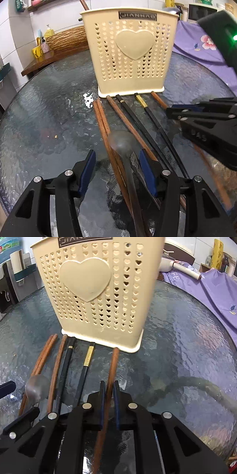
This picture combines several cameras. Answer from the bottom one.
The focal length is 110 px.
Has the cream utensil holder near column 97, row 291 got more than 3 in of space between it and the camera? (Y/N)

Y.

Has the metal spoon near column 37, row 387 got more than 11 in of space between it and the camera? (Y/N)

N.

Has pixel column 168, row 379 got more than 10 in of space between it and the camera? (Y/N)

N.

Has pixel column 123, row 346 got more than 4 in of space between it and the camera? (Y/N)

Y.

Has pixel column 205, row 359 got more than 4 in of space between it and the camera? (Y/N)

Y.

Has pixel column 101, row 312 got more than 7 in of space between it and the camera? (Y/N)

N.

